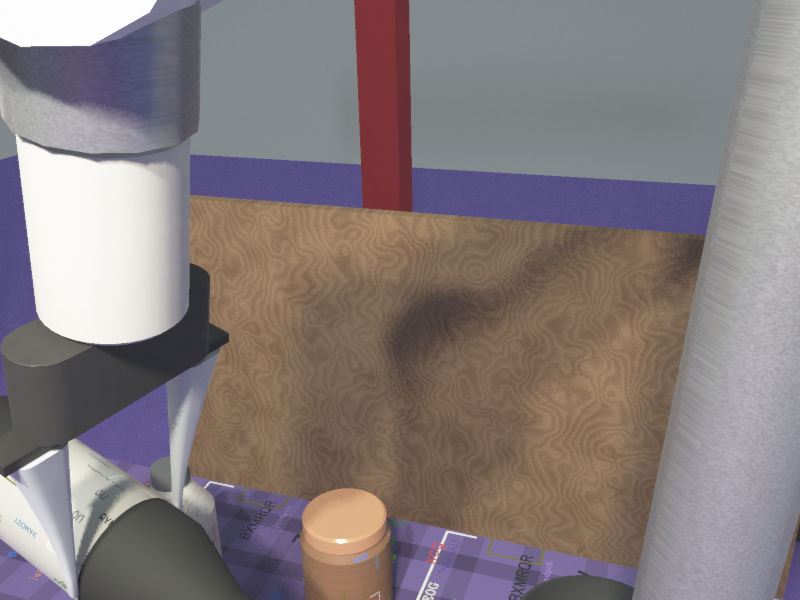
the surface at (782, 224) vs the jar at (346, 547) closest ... the surface at (782, 224)
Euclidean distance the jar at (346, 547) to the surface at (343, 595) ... 0.044 m
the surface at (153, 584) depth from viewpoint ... 0.350 m
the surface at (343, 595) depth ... 0.598 m
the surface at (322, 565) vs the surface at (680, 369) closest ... the surface at (680, 369)
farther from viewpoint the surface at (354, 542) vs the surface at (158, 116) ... the surface at (354, 542)
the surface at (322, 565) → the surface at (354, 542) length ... 0.033 m
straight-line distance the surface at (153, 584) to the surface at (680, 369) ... 0.257 m
